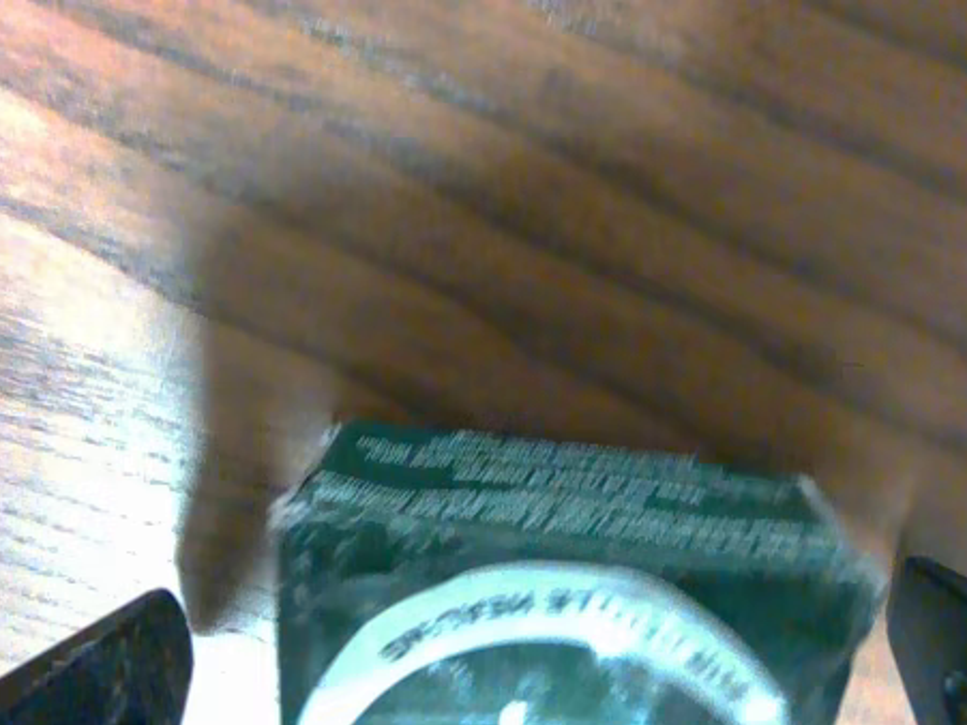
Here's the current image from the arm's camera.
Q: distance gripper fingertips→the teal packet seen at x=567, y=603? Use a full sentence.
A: From the fingertips, the distance to the teal packet seen at x=567, y=603 comes to 2.8 centimeters.
